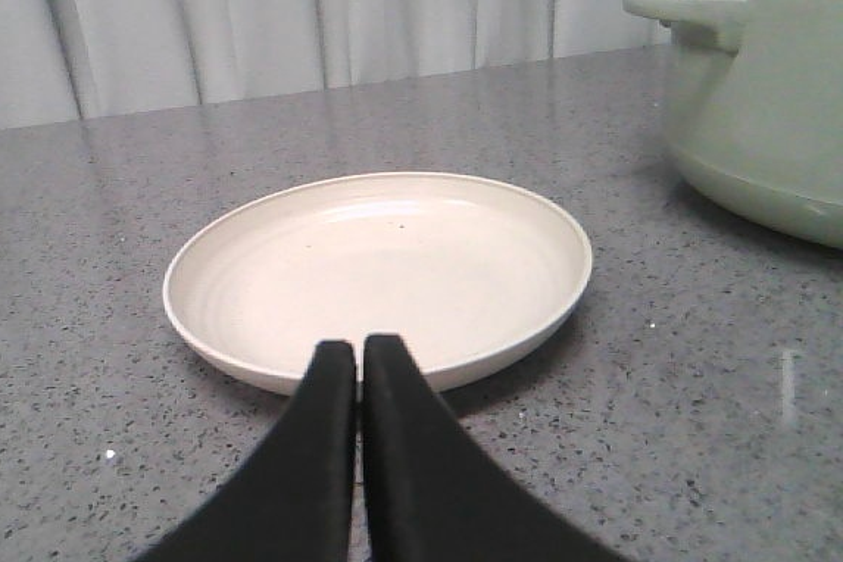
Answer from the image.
To be horizontally centred in the photo, the pot at (752, 115) would need to move left.
The vertical direction in the picture that takes the white plate at (465, 264) to the pot at (752, 115) is up.
Left/right direction to push the pot at (752, 115) to the white plate at (465, 264): left.
